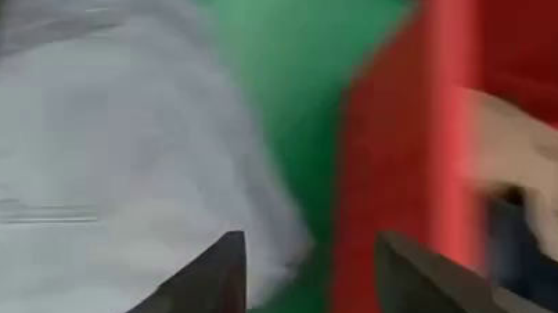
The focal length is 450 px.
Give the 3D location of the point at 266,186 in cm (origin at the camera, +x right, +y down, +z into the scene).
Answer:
(-1.2, 2.7, 40.1)

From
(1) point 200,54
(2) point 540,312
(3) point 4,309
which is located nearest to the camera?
(2) point 540,312

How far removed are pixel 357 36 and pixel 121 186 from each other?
313mm

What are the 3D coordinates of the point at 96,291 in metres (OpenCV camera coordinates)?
(-0.139, 0.102, 0.330)

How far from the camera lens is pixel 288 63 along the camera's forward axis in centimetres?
47.6

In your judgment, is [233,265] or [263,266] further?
[263,266]

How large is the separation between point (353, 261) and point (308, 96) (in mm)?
181

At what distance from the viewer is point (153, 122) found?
1.248ft

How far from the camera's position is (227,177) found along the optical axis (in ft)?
1.26

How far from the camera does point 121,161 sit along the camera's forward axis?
0.36 m

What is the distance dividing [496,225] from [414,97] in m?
0.17

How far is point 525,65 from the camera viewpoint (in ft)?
1.43

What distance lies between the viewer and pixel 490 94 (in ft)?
1.55

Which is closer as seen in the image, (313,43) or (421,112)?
(421,112)

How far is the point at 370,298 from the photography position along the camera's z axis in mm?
336

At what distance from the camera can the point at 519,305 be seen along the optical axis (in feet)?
0.22

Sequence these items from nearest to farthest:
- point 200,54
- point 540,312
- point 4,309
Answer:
point 540,312, point 4,309, point 200,54

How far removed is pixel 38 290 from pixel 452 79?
0.32 meters

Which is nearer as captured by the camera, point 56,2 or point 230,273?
point 230,273

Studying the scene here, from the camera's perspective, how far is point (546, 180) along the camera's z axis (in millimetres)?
464

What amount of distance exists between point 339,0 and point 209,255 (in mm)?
485

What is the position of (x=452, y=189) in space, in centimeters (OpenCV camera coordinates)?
(9.4, 1.8, 24.7)

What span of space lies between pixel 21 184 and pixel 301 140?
0.831 ft
